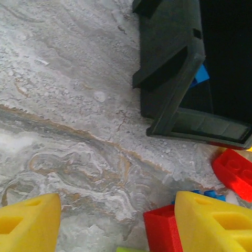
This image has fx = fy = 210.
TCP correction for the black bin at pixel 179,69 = Right 4.4 centimetres; up 4.6 centimetres.
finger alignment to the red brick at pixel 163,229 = Right 3.4 centimetres; down 5.9 centimetres.
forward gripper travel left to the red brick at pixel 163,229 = 3.3 centimetres.
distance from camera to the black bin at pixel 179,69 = 14.4 centimetres.
